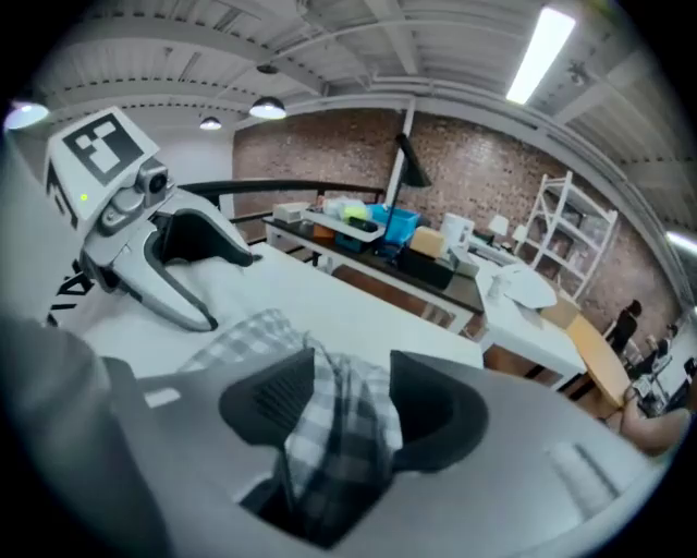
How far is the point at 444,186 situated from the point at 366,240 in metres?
2.293

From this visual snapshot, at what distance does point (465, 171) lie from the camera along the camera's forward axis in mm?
1872

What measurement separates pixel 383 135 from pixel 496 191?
1.935 metres

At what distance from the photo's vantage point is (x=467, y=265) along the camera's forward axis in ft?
2.215

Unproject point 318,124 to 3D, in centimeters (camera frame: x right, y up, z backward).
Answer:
(-66.7, 299.6, -265.8)

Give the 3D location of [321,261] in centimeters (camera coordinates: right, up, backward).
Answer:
(-33.1, 12.0, -182.3)

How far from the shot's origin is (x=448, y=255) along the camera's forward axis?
2.530ft

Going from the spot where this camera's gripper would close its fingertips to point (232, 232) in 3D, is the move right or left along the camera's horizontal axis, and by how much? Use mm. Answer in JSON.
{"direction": "left", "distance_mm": 121}

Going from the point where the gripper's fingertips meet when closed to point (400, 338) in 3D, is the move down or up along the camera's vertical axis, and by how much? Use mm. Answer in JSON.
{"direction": "down", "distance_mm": 93}

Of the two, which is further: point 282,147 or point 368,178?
point 282,147

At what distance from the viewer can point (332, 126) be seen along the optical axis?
255.3 centimetres

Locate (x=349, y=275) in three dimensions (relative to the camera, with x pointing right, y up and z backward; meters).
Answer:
(-0.026, -0.042, -1.950)

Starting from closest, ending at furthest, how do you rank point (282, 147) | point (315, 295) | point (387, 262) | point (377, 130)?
1. point (315, 295)
2. point (387, 262)
3. point (377, 130)
4. point (282, 147)

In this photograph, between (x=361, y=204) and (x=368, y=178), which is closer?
(x=361, y=204)

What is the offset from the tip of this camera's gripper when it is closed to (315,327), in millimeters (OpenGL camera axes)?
(-68, -63, -221)

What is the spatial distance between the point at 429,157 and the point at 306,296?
2.752 metres

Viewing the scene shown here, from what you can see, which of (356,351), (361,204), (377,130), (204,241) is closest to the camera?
(204,241)

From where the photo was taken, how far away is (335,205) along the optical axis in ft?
2.524

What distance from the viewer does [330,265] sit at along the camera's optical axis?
5.916 feet

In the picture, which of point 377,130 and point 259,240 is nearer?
point 259,240

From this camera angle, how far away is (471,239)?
163.2 centimetres

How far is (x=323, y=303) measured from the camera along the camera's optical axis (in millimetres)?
392

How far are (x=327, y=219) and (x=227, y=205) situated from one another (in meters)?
6.363

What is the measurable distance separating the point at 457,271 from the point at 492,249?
1.341 metres

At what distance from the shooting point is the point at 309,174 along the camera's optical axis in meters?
3.214

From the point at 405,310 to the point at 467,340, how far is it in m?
1.291

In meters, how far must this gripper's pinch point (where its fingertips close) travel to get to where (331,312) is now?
0.271
